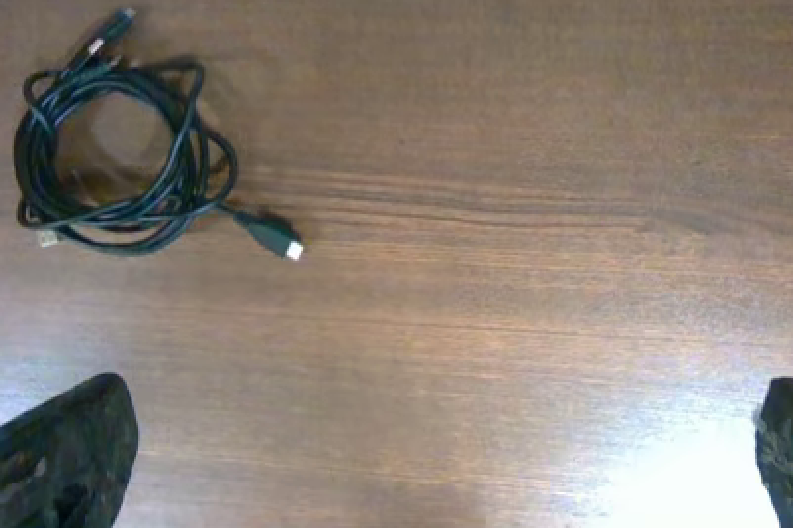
Question: The small plug at <267, 226> is on the left or the right of the end effector?
Answer: left

Question: Compute the depth of the small plug at <267, 226> in camera coordinates. A rough figure will do. Say it as you would aloud.
Answer: forty-five centimetres

